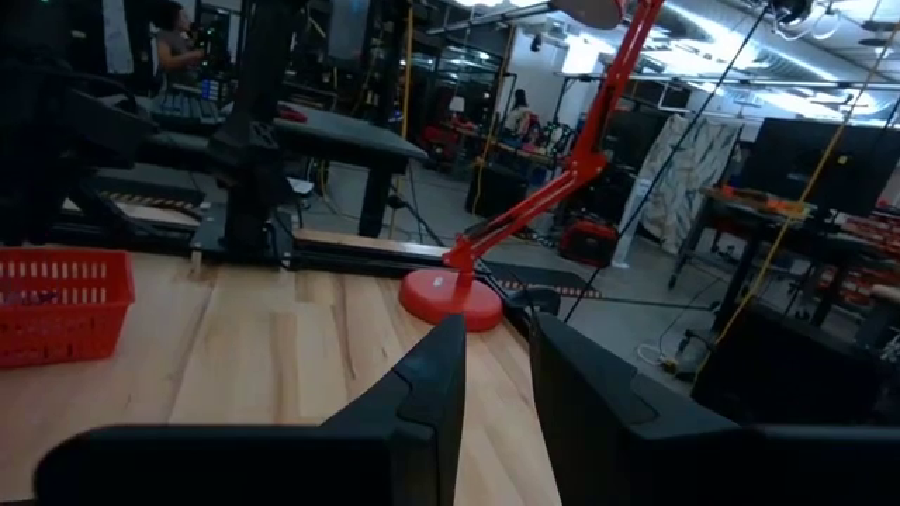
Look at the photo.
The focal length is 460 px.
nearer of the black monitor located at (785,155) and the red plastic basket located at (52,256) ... the red plastic basket
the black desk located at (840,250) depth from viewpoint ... 2257 millimeters
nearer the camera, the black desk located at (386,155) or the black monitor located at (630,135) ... the black desk
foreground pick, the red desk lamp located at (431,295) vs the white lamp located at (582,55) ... the red desk lamp
